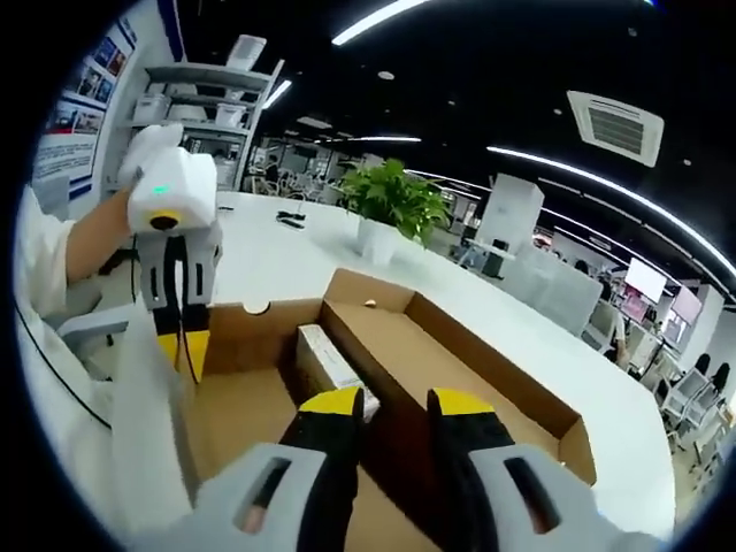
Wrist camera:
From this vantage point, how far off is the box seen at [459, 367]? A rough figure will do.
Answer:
11 inches
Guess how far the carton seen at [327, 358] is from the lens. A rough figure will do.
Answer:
8 inches
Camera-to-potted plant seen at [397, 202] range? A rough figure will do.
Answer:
27 inches
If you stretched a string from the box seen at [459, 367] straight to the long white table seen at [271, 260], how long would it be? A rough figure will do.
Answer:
18 inches
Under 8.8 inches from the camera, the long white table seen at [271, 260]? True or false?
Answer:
false
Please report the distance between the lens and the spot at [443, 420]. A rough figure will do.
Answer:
3 inches
